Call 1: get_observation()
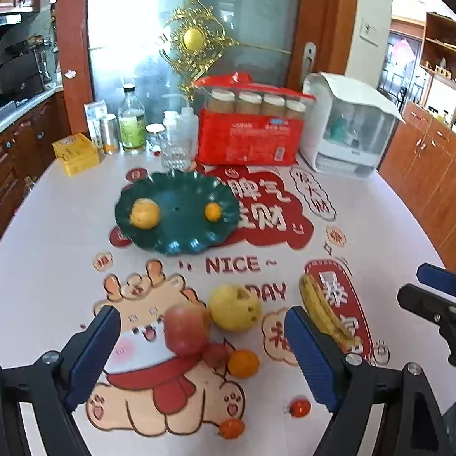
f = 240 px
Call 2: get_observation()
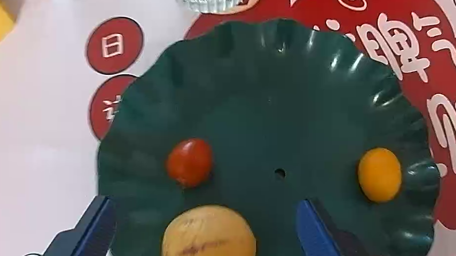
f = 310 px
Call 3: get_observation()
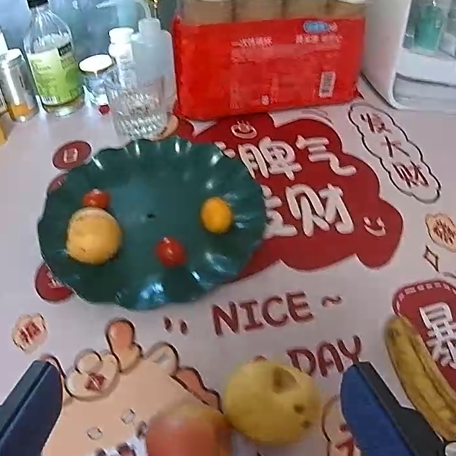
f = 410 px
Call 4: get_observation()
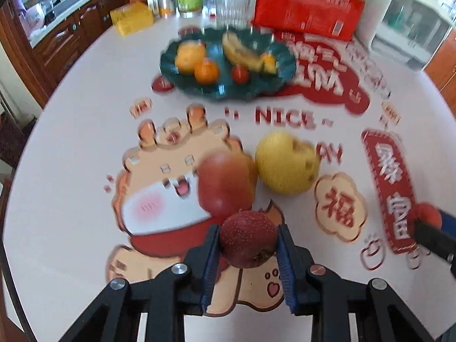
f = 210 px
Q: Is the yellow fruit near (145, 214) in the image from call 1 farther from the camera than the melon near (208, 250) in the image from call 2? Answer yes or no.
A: yes
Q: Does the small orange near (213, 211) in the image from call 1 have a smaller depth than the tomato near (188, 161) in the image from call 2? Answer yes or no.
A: no
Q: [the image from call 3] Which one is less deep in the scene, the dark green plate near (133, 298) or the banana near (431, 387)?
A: the banana
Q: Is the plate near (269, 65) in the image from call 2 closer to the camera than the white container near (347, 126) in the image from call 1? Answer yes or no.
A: yes
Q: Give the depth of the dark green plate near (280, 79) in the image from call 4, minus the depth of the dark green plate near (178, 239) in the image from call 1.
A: -11.9 cm
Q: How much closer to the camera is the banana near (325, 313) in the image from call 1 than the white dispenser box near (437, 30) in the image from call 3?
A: 17.0 cm
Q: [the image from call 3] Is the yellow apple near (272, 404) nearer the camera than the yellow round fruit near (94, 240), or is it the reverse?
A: the yellow apple
